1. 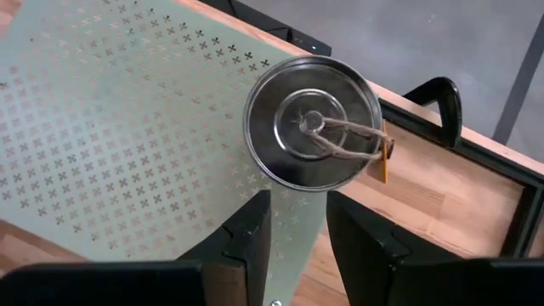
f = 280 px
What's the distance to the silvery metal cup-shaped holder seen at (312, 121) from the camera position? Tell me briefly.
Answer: 15.0cm.
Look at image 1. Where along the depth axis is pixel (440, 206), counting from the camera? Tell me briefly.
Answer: Looks like 38.8cm.
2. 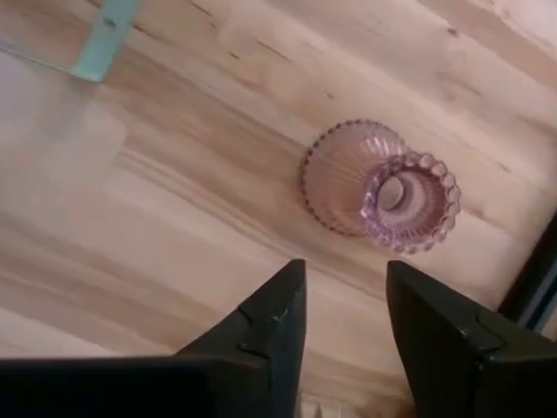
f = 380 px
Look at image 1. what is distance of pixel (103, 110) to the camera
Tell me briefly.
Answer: Close to 23.5cm.
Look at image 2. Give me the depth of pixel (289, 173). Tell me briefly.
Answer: It's roughly 22.2cm from the lens.
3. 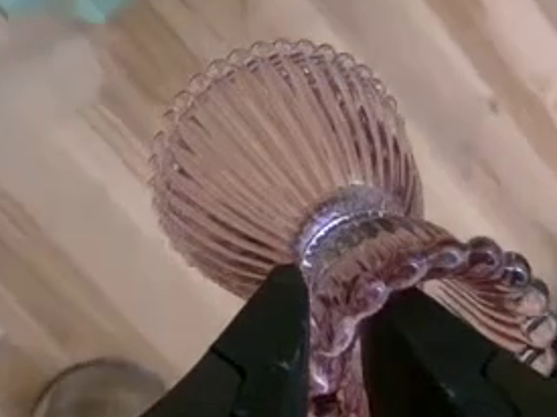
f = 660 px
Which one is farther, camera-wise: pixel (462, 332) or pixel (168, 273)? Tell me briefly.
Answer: Pixel (168, 273), I'd say.
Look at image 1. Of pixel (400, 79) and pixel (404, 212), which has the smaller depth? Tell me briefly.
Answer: That would be pixel (404, 212).
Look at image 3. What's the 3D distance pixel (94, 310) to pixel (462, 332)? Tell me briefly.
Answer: Around 28.4cm, point to point.
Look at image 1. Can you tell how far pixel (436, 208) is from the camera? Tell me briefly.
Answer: I'd estimate 38.8cm.
